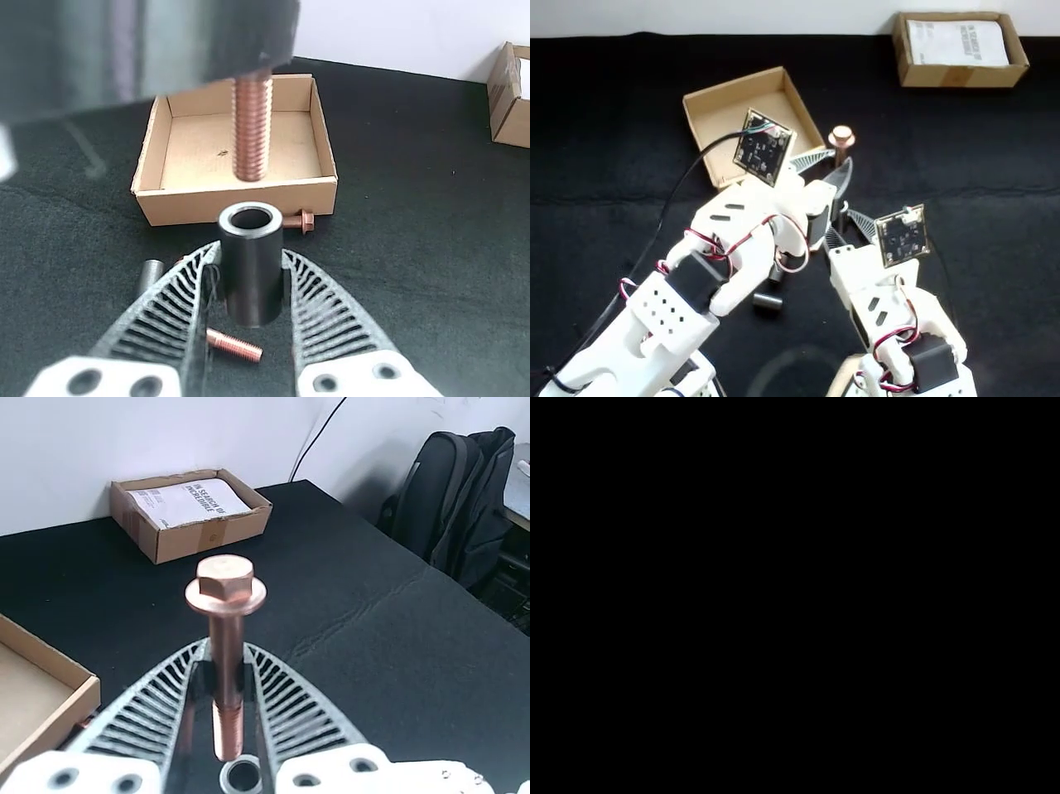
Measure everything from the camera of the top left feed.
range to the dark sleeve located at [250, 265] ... 11.1 centimeters
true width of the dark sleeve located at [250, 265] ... 1.9 centimeters
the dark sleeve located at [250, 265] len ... 4.1 centimeters
